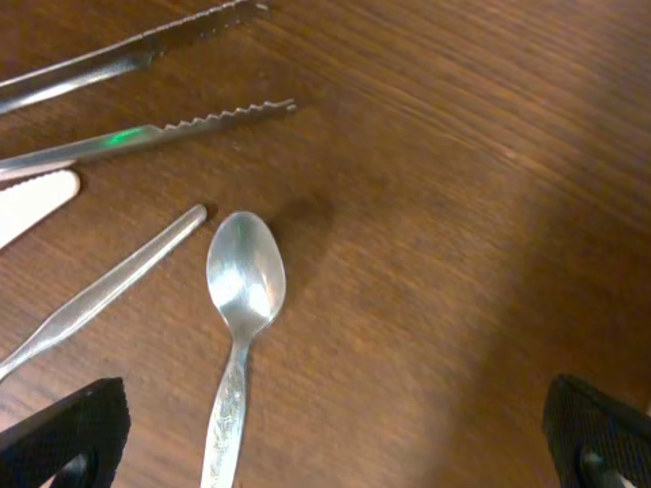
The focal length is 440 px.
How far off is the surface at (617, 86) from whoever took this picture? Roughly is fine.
16 centimeters
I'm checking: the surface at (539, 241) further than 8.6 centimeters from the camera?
yes
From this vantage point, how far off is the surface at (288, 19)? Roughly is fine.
18 centimeters
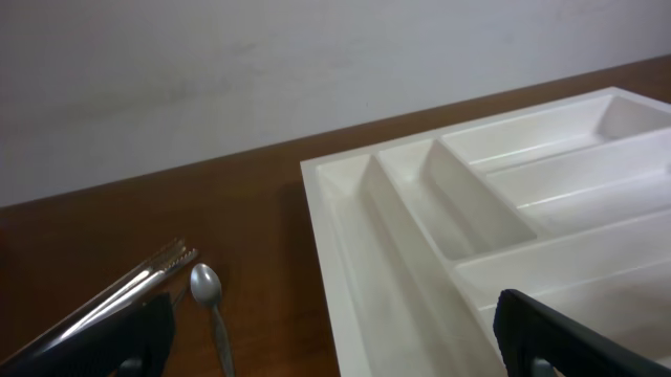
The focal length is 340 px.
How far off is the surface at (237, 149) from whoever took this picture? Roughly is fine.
62 centimeters
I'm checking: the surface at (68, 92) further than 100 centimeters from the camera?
no
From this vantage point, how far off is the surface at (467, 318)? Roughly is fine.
23 centimeters
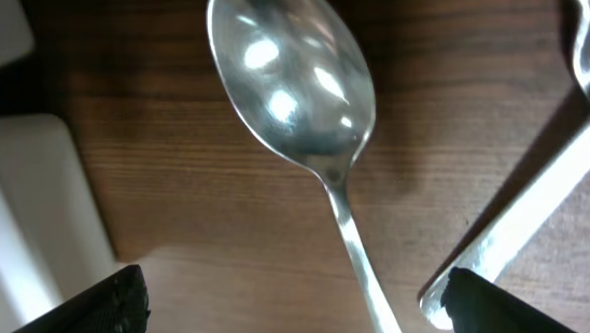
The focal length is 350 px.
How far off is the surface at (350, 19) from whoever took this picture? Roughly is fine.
10 centimeters
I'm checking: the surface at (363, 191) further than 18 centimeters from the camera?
no
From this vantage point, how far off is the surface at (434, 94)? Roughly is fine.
10 centimeters
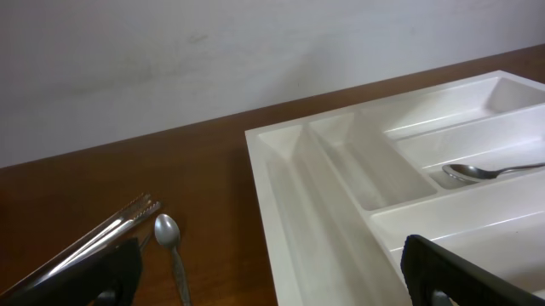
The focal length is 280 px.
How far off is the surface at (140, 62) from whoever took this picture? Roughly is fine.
54 centimeters
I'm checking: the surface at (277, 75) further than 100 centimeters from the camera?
no
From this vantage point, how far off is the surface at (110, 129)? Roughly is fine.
60 centimeters
